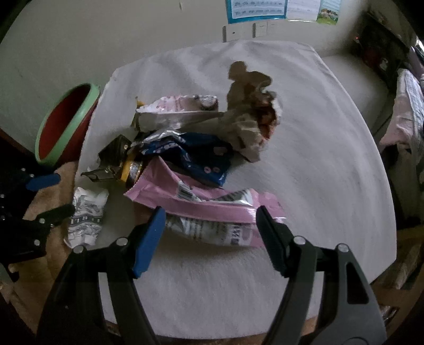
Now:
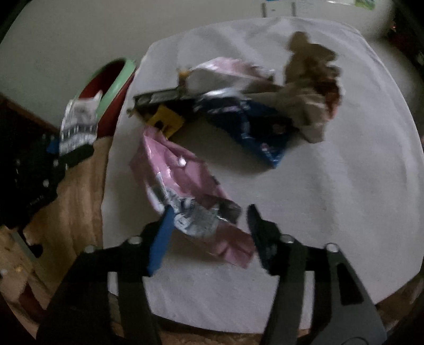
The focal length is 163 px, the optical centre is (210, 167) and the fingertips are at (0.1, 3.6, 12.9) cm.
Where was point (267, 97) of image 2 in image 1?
[210, 125]
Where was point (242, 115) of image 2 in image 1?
[182, 148]
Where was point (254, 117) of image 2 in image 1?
[195, 146]
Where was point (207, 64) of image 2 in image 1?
[152, 107]
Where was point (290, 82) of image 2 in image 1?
[231, 109]
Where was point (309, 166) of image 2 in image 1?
[253, 182]
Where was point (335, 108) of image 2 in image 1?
[272, 128]
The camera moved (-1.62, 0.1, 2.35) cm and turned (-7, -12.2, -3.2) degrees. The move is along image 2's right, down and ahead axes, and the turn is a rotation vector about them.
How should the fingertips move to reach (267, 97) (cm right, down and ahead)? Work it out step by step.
Same point in image 1: (210, 125)
Lens distortion: too large to triangulate
Depth by eye ≈ 14.4 cm
Right of the camera ≈ 5.6 cm
Down from the camera ≈ -6.9 cm
From the fingertips = (right, down, depth) - fingertips = (5.6, -6.9, 14.4) - (0.1, 3.6, 12.9) = (5.5, -10.5, 1.5) cm
Between the fingers? no
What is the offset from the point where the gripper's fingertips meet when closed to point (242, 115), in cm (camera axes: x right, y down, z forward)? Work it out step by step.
Same point in image 1: (182, 148)
Lens distortion: too large to triangulate
Depth by eye ≈ 13.7 cm
Right of the camera ≈ 2.8 cm
Down from the camera ≈ -4.6 cm
From the fingertips = (right, down, depth) - fingertips = (2.8, -4.6, 13.7) - (0.1, 3.6, 12.9) = (2.7, -8.2, 0.8) cm
Between the fingers? no
